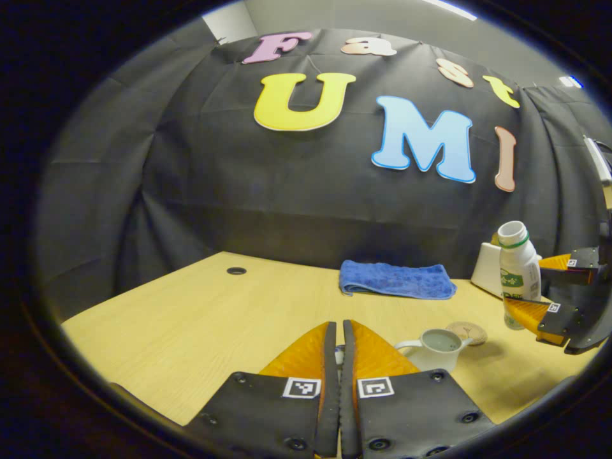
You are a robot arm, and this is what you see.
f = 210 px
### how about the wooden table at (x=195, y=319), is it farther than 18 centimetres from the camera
yes

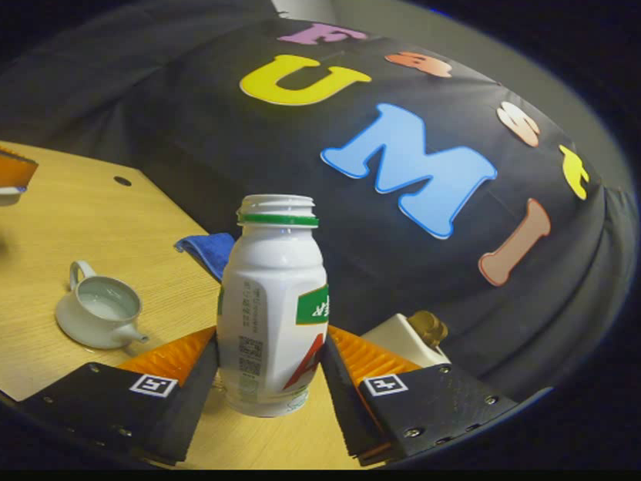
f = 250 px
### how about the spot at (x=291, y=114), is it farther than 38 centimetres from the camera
yes

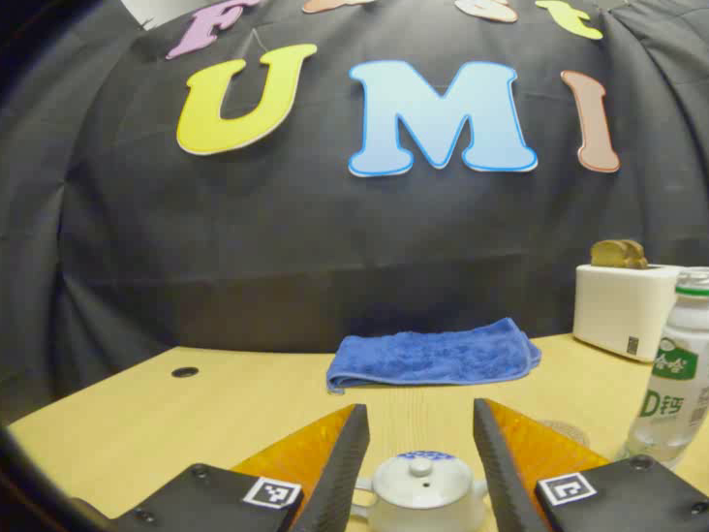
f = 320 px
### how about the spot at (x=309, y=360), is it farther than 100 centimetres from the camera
no

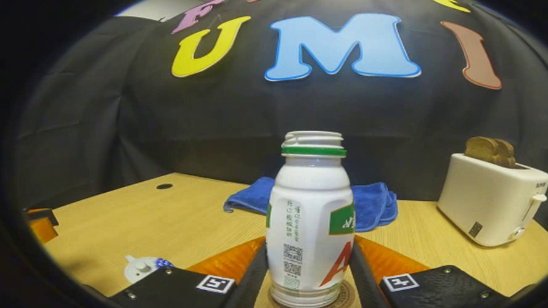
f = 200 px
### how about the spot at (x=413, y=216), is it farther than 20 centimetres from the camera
yes

